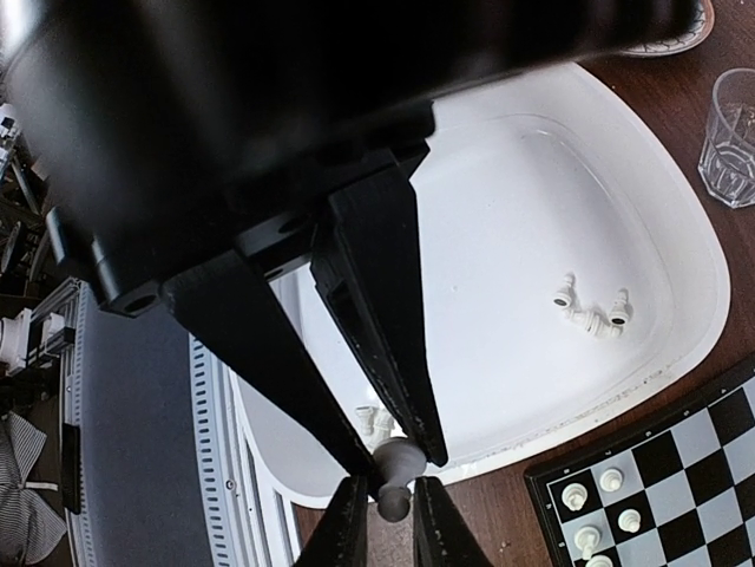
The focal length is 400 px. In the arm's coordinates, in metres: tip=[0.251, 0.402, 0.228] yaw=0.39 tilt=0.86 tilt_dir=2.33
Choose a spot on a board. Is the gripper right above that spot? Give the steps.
Board: at (685, 460)
Going straight down, the gripper lands at: (483, 456)
Offset right in the image ≈ 0.136 m
Offset up in the image ≈ -0.027 m
Image right, in the arm's axes = (cos(yaw), sin(yaw)) = (cos(0.39), sin(0.39)) = (0.925, 0.380)
Image up, in the arm's axes = (-sin(yaw), cos(yaw)) = (-0.380, 0.925)
Move = offset right × image right + offset up × image up = 0.136 × (0.925, 0.380) + (-0.027) × (-0.380, 0.925) = (0.136, 0.027) m
Target = tip + move = (0.251, 0.402) + (0.136, 0.027) = (0.387, 0.429) m
Distance to move = √(0.136² + 0.027²) = 0.139 m
Lined up (within 0.02 m)? 0.139 ≥ 0.02, so no
